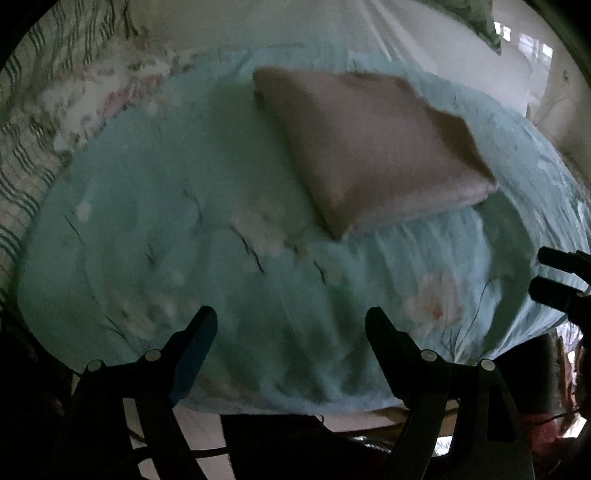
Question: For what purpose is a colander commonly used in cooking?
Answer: A colander is commonly used to drain liquid from foods such as cooked pasta or washed vegetables.

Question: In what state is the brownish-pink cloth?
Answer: Folded and lying flat

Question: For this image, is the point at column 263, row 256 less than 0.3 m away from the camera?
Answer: Yes

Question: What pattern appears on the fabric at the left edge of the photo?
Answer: Dark wavy stripes on a pale background

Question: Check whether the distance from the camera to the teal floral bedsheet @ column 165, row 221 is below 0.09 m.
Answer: No

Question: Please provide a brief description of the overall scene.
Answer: The photo offers a wide-angle view of a bed covered with a blue-green floral sheet, on which a folded brownish-pink cloth rests. Black robotic gripper parts extend into view from the bottom and right edges. Patterned fabric lies along the left side, and pale surfaces are visible in the background.

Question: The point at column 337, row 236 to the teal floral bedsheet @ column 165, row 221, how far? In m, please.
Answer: ~0.143 m

